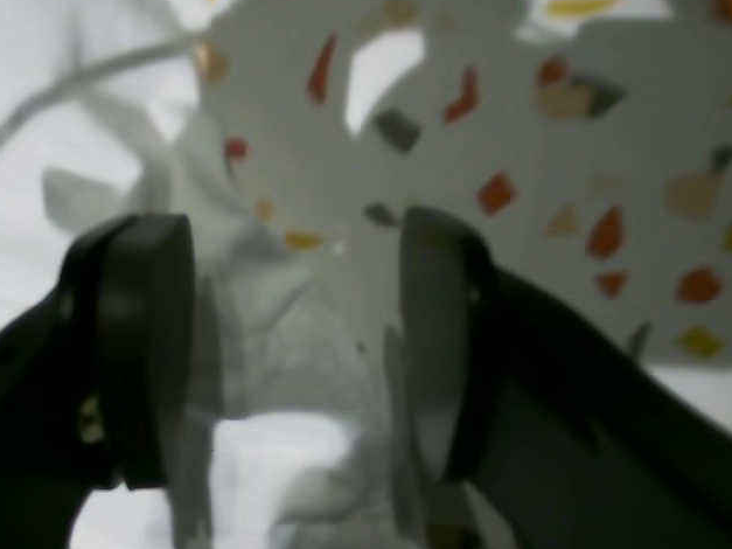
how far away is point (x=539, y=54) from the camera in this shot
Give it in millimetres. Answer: I'd say 141 millimetres.
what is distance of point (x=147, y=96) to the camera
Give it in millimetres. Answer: Depth: 134 millimetres.
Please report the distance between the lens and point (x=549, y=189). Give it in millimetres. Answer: Somewhere near 148 millimetres.
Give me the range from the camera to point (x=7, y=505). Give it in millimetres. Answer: 66 millimetres, roughly.
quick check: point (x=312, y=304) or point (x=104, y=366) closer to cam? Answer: I'd say point (x=104, y=366).
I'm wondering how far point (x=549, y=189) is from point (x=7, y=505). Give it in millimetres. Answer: Roughly 123 millimetres.
